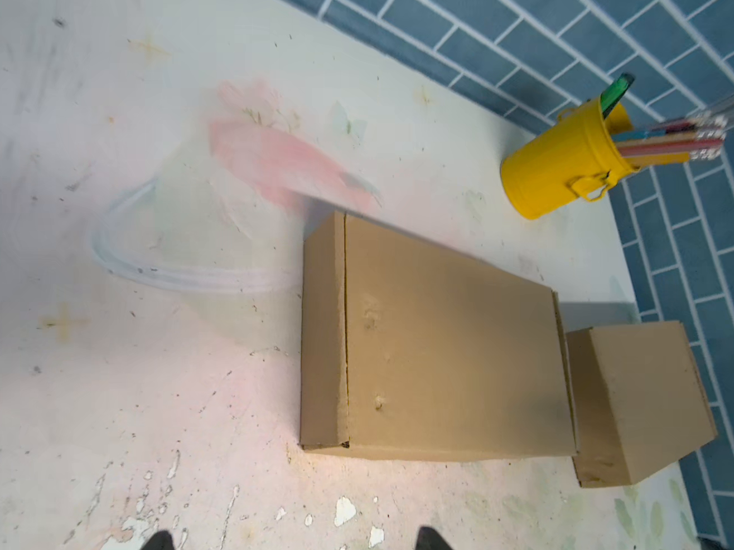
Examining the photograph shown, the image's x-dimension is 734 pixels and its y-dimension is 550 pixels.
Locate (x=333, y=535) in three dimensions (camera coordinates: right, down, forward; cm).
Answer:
(-2.5, 18.3, 26.2)

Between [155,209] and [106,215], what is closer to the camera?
[106,215]

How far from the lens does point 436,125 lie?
0.525m

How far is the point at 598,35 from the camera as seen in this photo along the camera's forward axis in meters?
0.591

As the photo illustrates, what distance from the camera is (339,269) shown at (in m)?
0.281

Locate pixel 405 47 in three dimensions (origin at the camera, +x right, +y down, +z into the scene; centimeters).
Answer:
(4.0, -26.9, 54.5)

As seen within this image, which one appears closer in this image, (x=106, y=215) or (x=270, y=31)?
(x=106, y=215)

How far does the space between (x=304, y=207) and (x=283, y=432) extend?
0.186m

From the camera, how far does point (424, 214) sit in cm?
45.3

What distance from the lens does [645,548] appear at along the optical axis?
1.728 ft

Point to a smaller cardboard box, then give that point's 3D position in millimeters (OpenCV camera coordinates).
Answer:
(640, 398), at (317, 142, 509)

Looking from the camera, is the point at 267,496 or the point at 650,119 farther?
the point at 650,119

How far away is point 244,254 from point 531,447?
29.5 centimetres

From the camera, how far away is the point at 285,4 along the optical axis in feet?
1.372

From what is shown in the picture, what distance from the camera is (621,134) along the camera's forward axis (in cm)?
52.6

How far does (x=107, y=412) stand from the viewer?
0.640 ft

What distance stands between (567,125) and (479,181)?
10.5 cm

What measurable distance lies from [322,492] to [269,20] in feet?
1.362
